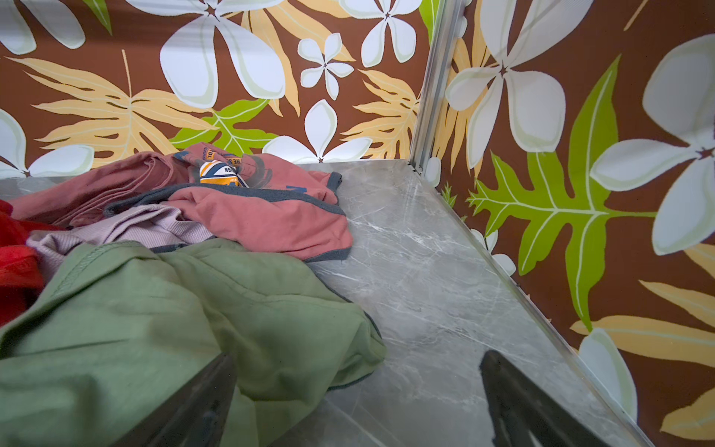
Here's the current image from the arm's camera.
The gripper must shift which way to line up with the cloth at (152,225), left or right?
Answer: left
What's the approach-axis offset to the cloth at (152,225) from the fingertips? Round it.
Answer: 6 in
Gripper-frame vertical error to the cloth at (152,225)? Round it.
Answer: 1 in down
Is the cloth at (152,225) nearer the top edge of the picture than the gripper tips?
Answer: yes
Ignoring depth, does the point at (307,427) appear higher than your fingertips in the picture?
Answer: no
